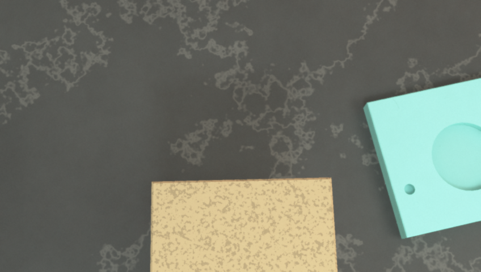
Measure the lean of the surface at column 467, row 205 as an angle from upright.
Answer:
90°
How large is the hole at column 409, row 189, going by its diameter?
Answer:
7 millimeters
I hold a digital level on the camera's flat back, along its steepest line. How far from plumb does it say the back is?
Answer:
75°
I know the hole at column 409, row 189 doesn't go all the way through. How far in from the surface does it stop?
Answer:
4 millimeters
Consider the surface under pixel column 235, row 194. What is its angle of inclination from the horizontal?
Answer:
0°
